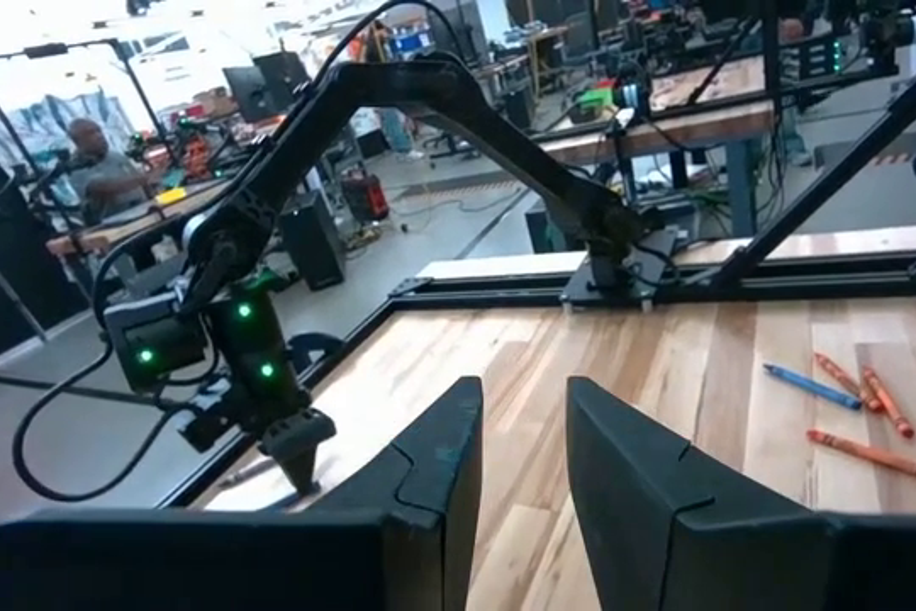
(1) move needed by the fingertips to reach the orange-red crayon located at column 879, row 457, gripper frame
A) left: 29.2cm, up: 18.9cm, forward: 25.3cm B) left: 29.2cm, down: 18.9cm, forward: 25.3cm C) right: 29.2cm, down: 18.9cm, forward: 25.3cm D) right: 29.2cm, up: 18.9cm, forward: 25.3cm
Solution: C)
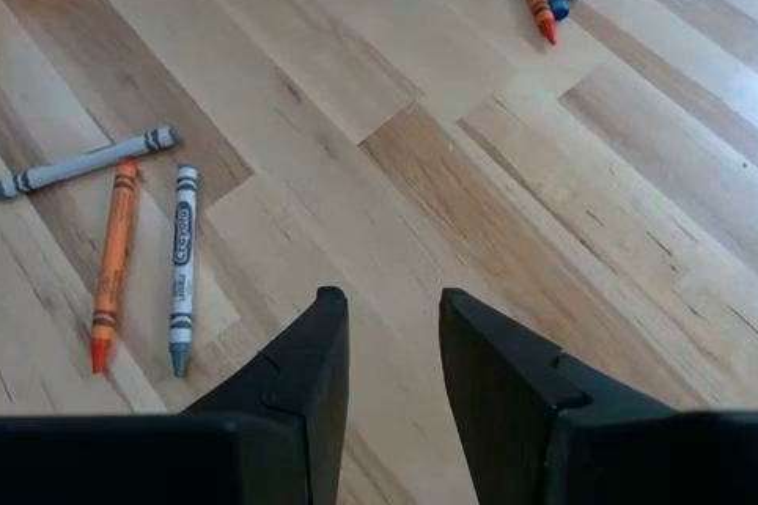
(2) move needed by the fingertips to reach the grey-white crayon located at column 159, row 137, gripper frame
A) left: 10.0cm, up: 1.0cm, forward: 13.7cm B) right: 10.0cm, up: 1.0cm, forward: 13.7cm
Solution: A)
